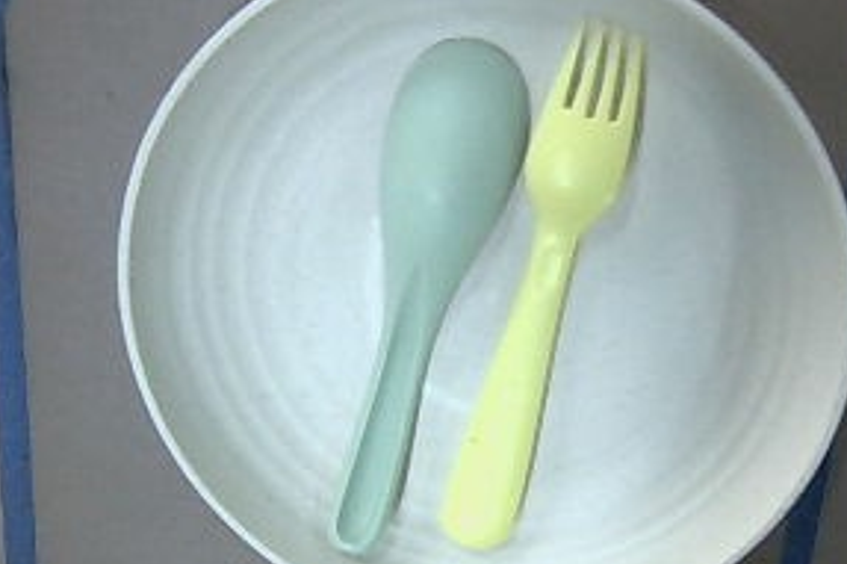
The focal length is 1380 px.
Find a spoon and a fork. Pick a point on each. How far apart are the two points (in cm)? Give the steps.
Spoon: pixel (461, 104), depth ≈ 36.5 cm
Fork: pixel (579, 155), depth ≈ 36.5 cm
Offset across the image ≈ 3.4 cm
Depth offset = 36.5 - 36.5 = 0.0 cm
Straight-line distance = sqrt(offset across the image^2 + depth offset^2) = sqrt(3.4^2 + 0.0^2) = 3.4 cm
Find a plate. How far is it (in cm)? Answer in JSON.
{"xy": [709, 326], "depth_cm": 39.9}
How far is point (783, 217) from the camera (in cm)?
38.7
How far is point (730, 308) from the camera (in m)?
0.397
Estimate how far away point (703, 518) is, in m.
0.410
